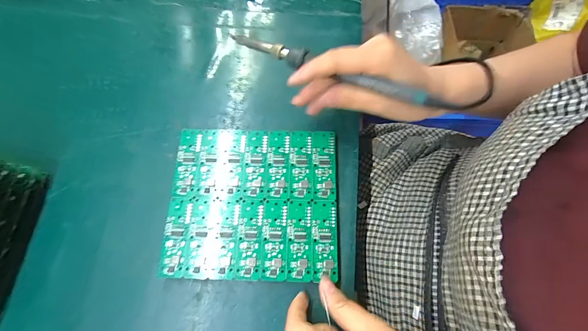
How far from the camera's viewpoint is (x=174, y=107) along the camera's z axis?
31.5 cm

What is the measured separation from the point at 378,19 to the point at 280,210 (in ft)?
2.43

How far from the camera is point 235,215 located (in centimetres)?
26.7

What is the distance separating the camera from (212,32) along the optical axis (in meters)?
0.35

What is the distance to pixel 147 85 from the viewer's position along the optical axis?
1.052ft

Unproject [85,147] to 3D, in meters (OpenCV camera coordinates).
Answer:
(-0.208, -0.018, 0.296)

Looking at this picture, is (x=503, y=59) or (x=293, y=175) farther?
(x=503, y=59)

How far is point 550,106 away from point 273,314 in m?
0.26

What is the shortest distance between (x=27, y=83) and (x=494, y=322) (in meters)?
0.47

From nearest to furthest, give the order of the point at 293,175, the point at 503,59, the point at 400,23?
1. the point at 293,175
2. the point at 503,59
3. the point at 400,23

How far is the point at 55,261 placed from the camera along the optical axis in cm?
26.3

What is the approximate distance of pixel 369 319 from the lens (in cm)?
21.1

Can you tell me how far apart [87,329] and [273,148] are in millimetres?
217

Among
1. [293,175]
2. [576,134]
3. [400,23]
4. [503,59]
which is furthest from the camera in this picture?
[400,23]

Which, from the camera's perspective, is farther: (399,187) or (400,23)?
(400,23)

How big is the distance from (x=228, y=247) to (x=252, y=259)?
0.078 feet

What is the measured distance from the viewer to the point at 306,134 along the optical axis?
0.29 m

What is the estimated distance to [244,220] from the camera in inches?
10.44

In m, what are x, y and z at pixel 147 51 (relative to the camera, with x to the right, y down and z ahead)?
(-0.166, -0.129, 0.336)

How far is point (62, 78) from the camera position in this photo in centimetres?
32.3

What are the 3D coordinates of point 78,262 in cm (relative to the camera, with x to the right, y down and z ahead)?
(-18.9, 8.5, 26.1)

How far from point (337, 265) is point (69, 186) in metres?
0.26

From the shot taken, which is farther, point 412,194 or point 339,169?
point 412,194
